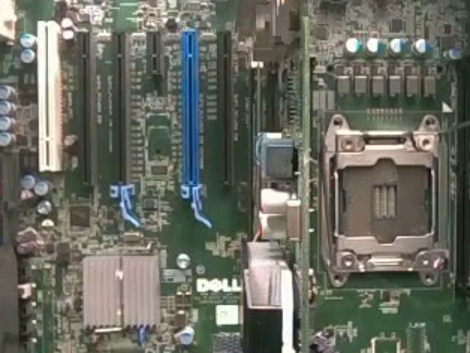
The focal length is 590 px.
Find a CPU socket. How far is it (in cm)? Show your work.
Position in the image: (380, 195)
Endpoints: (383, 130), (383, 271)
Span in the image = 271 − 130 = 141 px
Actual span ≈ 8.4 cm
Distance = focal length × actual span / span in the image = 590 × 8.4 / 141 = 35.1 cm
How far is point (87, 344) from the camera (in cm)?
35.3
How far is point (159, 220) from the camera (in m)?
0.352
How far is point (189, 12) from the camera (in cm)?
34.8
